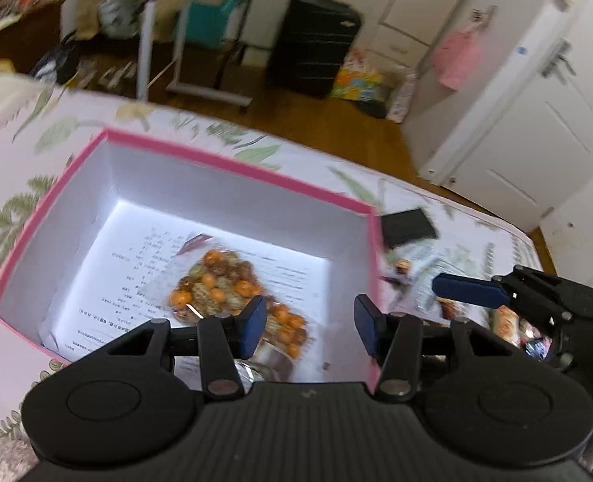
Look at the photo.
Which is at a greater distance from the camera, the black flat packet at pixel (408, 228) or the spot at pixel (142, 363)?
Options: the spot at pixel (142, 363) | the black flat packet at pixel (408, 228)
the black flat packet at pixel (408, 228)

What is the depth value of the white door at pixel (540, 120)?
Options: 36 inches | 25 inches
36 inches

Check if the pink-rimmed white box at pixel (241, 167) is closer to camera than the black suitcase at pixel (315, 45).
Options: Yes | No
Yes

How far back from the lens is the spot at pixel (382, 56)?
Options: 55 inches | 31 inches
55 inches

